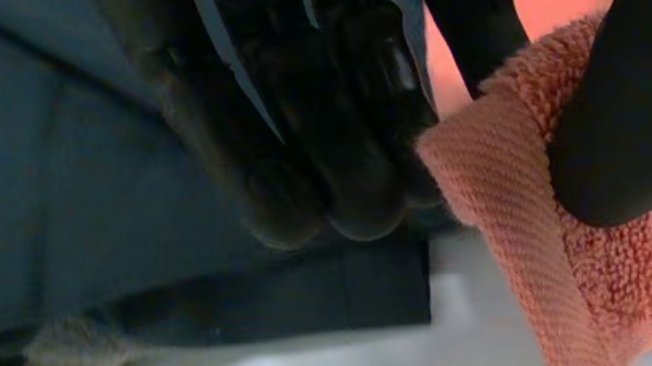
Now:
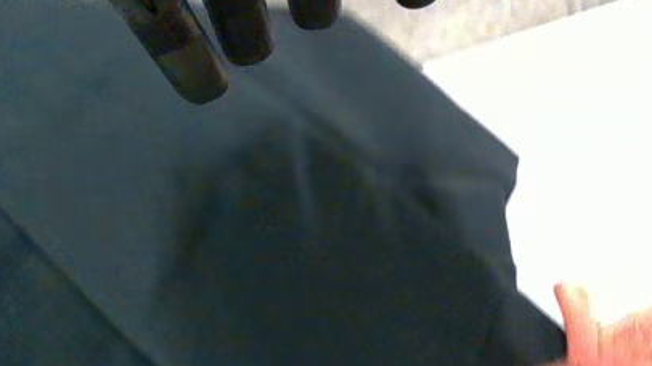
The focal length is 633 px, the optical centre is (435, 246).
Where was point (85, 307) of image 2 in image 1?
[134, 121]
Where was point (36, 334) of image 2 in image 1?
[105, 148]
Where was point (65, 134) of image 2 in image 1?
[65, 1]
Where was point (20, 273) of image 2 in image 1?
[75, 108]
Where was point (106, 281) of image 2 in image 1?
[142, 99]
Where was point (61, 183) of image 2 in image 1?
[79, 37]
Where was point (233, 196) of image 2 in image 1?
[213, 20]
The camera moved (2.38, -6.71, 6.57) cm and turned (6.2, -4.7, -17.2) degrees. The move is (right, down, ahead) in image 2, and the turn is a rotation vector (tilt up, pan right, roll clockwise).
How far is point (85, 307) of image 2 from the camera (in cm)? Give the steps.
In image 1: (134, 121)
Lens distortion: small
Corrected for the turn = (134, 121) rotated by (-6.2, 4.7, 17.2) degrees = (238, 122)
Disparity in y = 122 - 307 = -185 px
Pixels from centre = 122 - 246 = -124 px
Depth = (focal length * move down - pixels from centre * move ahead) / disparity = (633 * (-6.71) - (-124) * 6.57) / (-185) = (-4247.43 - (-814.68)) / (-185) = -3432.75 / (-185) = 18.6 cm
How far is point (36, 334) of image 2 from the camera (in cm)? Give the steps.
In image 1: (105, 148)
Lens distortion: small
Corrected for the turn = (105, 148) rotated by (-6.2, 4.7, 17.2) degrees = (204, 138)
Disparity in y = 138 - 334 = -196 px
Pixels from centre = 138 - 246 = -108 px
Depth = (focal length * move down - pixels from centre * move ahead) / disparity = (633 * (-6.71) - (-108) * 6.57) / (-196) = (-4247.43 - (-709.56)) / (-196) = -3537.87 / (-196) = 18.1 cm
